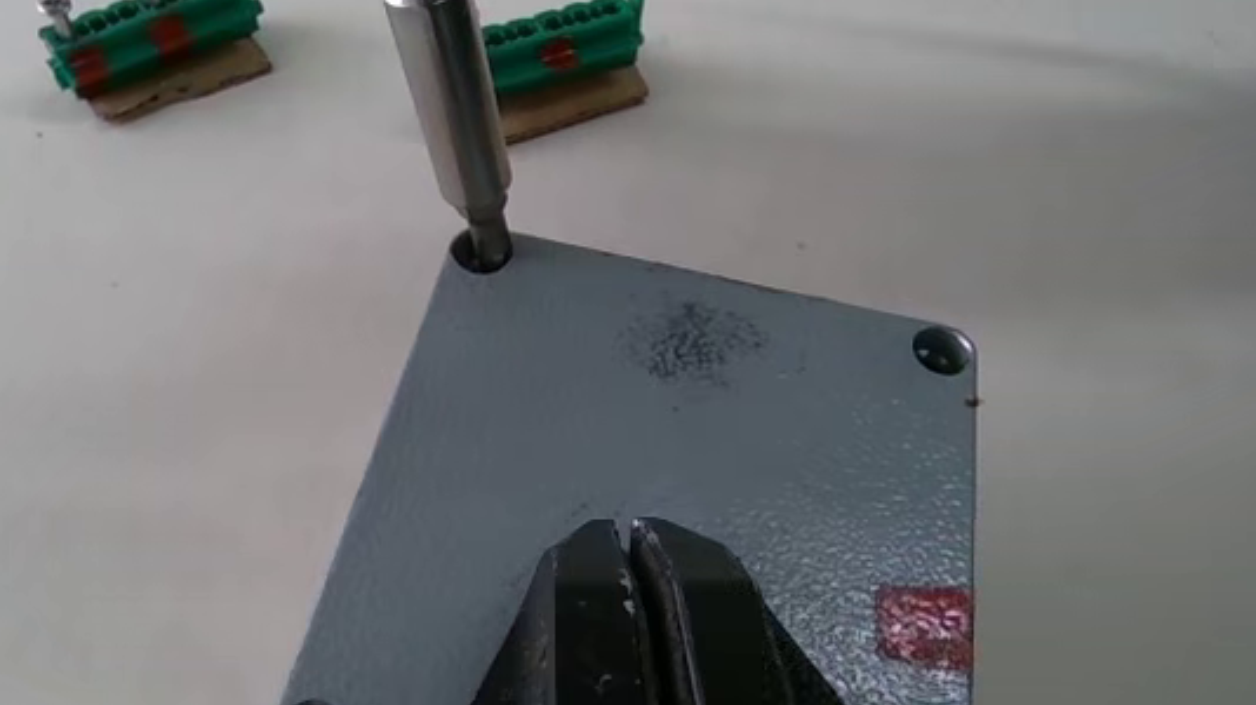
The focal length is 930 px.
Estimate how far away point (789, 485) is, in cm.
10.7
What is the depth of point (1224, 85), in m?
0.23
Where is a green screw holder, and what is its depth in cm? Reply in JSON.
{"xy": [591, 36], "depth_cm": 20.6}
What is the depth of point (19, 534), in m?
0.16
